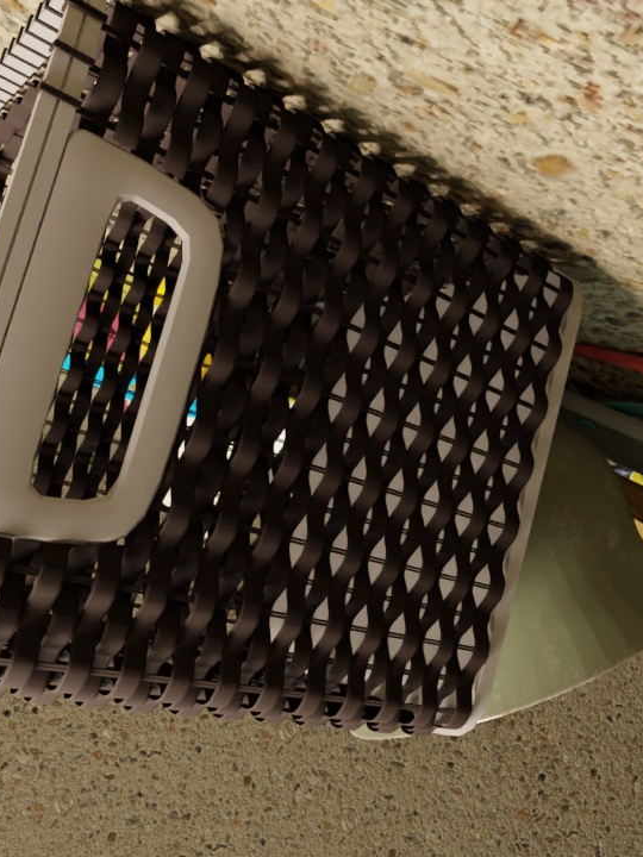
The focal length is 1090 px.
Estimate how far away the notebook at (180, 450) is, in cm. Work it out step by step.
Edge pixels: (129, 394), (166, 507)
Physical size ≈ 11.7 cm
Size in pixels = √((166 - 129)² + (507 - 394)²) = 119 px
Depth = focal length · physical size / size in pixels = 1090 · 11.7 / 119 = 107.2 cm
